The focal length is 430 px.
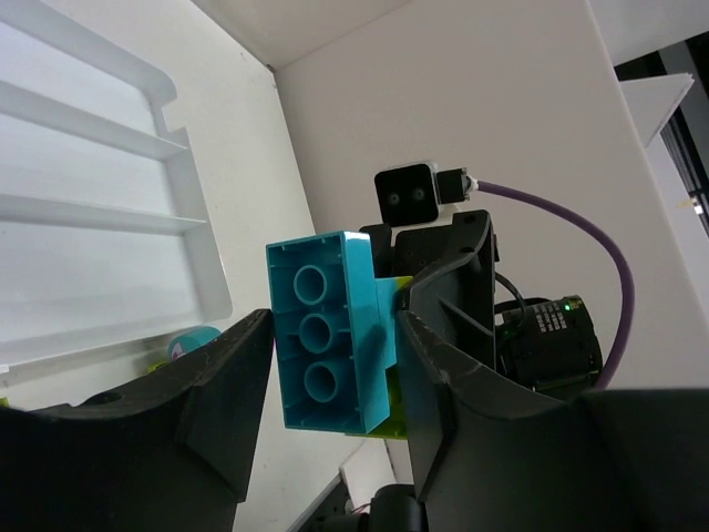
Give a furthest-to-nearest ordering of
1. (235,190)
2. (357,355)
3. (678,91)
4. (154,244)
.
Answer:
(678,91) → (235,190) → (154,244) → (357,355)

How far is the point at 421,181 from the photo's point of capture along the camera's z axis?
0.980ft

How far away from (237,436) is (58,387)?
0.250 m

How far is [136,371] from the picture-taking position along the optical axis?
34.6 cm

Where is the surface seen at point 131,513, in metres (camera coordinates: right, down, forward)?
(-0.032, 0.034, 0.061)

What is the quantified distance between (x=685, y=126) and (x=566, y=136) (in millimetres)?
3629

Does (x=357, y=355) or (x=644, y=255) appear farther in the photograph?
(x=644, y=255)

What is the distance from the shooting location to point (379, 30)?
79.8 centimetres

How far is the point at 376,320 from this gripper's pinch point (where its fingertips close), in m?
0.013

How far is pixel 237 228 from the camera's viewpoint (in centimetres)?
54.5

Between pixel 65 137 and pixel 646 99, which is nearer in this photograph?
pixel 65 137

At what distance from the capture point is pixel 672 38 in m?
1.113

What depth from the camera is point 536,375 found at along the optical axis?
29.0 cm

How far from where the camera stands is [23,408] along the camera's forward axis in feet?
0.888

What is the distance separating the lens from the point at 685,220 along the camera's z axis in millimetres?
1821

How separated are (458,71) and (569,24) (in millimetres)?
187

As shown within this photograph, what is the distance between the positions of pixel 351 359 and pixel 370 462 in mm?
620

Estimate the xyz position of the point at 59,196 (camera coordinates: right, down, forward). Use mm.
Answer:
(-224, -57, 323)

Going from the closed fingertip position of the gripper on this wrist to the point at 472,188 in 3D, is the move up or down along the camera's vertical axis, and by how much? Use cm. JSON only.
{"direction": "up", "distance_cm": 7.6}

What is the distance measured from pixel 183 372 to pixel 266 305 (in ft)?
1.548

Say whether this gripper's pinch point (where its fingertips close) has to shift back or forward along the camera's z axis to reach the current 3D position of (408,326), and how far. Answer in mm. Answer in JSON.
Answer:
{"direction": "back", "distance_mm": 23}

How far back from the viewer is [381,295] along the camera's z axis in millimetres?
160

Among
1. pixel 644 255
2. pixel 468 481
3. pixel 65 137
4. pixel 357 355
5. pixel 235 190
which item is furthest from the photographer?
pixel 644 255

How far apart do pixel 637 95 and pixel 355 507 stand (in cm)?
133.6

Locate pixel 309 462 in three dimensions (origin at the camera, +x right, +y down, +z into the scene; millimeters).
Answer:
(-59, 238, 538)

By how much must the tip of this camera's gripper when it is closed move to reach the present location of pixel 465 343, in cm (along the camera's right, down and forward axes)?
(6.2, 2.0, 7.3)
